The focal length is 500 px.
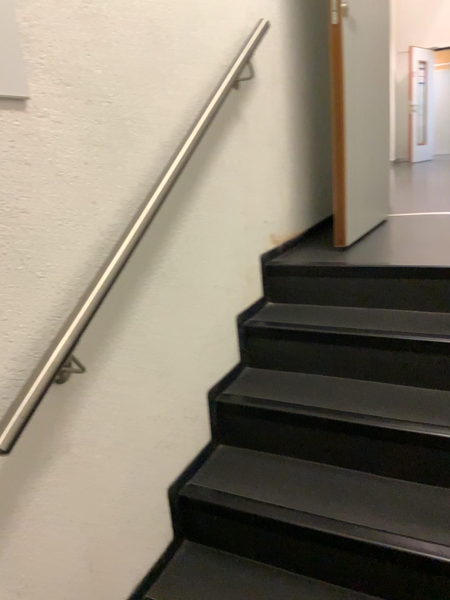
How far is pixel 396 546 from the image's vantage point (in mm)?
1210

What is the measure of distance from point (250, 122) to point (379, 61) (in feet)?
3.04

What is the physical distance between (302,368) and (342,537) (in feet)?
2.04

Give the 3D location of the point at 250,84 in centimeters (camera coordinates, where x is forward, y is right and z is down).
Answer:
(185, 10, -77)

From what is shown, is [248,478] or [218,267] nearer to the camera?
[248,478]

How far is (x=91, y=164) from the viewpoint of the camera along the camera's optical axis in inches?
42.4

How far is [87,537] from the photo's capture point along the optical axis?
1.14 m

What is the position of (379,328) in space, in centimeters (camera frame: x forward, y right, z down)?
(171, 53, 12)

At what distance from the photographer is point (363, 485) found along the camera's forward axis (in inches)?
57.0

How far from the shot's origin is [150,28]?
1217mm

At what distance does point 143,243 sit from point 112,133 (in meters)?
0.32

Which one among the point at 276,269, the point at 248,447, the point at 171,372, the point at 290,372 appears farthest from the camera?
the point at 276,269

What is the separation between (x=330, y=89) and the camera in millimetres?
2027

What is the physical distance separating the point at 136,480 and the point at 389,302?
3.64ft

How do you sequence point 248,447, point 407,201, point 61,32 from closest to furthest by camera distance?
point 61,32
point 248,447
point 407,201

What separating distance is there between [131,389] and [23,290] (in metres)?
0.43

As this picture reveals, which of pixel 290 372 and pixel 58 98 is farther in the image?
pixel 290 372

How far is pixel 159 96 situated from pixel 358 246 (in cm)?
121

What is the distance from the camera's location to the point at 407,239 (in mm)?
2332

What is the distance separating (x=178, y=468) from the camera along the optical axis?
4.85ft

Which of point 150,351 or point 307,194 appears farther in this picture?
point 307,194

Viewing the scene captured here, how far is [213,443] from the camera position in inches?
65.9

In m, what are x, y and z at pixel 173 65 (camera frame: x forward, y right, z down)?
(1.38, -0.14, -0.63)
